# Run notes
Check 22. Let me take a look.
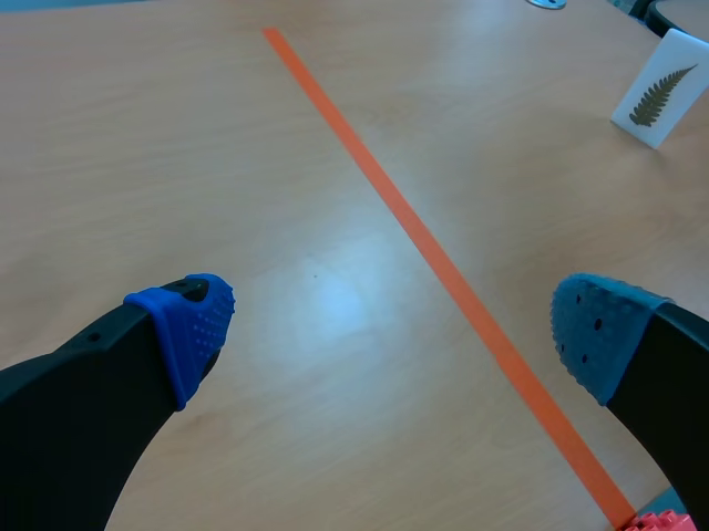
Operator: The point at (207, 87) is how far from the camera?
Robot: 0.433 m
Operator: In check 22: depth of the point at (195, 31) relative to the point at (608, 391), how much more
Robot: 0.389 m
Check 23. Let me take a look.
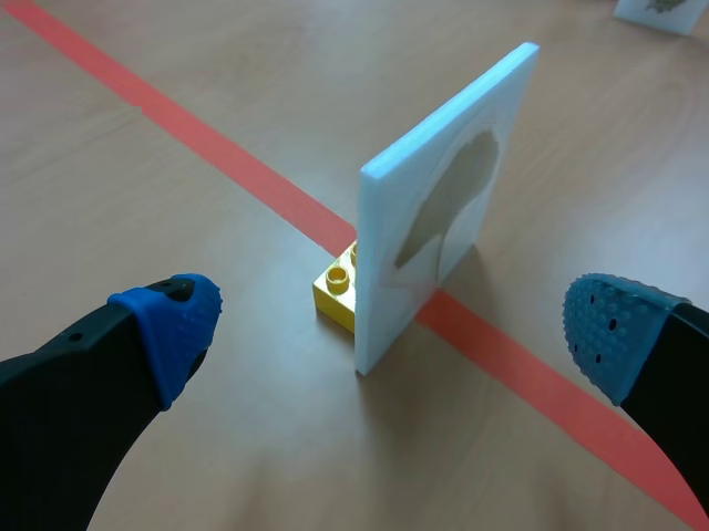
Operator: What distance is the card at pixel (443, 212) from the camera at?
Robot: 0.142 m
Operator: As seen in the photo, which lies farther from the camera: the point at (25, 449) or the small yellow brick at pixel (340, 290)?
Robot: the small yellow brick at pixel (340, 290)
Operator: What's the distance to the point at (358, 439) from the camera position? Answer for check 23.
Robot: 0.162 m
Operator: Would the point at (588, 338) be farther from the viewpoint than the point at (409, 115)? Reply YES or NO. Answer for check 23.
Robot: NO
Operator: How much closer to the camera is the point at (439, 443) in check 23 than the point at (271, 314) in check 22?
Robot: 0.148 m
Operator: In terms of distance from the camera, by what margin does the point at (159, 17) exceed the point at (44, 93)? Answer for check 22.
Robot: 0.089 m
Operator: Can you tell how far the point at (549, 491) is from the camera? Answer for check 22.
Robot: 0.271 m
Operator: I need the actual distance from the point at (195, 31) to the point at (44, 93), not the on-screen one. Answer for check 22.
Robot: 0.173 m
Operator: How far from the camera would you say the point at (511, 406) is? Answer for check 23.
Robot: 0.168 m
